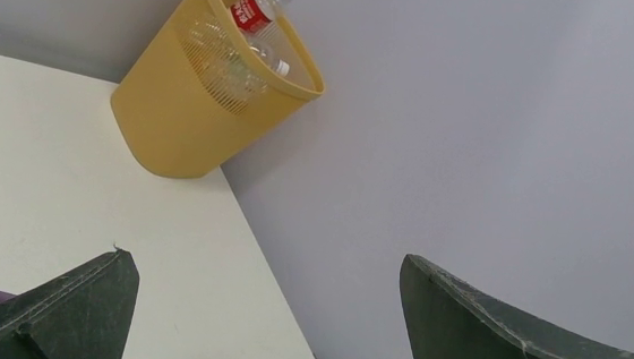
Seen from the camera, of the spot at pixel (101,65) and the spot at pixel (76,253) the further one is the spot at pixel (101,65).
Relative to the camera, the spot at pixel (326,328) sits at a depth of 38.0 inches.
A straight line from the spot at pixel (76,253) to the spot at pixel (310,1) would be 26.0 inches long.
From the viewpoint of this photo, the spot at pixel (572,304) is 30.7 inches away.
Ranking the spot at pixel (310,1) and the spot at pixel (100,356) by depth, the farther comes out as the spot at pixel (310,1).
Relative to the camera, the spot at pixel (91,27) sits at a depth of 32.9 inches.
